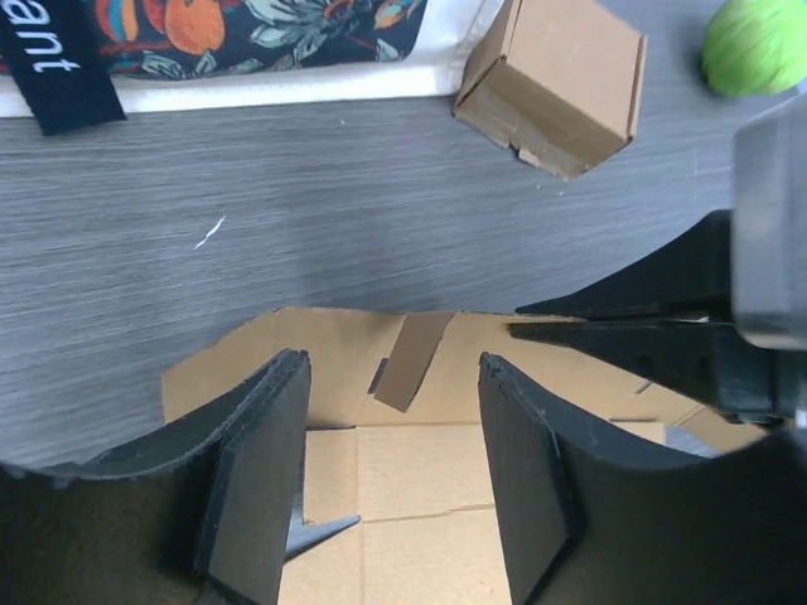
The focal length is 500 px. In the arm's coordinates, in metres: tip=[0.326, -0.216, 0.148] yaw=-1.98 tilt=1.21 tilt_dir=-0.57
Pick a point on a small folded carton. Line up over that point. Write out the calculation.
Small folded carton: pixel (556, 81)
Where the gripper would land: (301, 407)
Error right in the image ≈ 0.138 m
Error up in the image ≈ 0.205 m
Image right, in the arm's axes = (cos(yaw), sin(yaw)) = (cos(-1.98), sin(-1.98)) = (-0.398, -0.917)
Image up, in the arm's axes = (-sin(yaw), cos(yaw)) = (0.917, -0.398)
Move = error right × image right + error up × image up = 0.138 × (-0.398, -0.917) + 0.205 × (0.917, -0.398) = (0.133, -0.208) m
Target = tip + move = (0.326, -0.216) + (0.133, -0.208) = (0.459, -0.424) m
Distance to move = √(0.133² + (-0.208)²) = 0.247 m
Already lined up (within 0.02 m)? 0.247 ≥ 0.02, so no
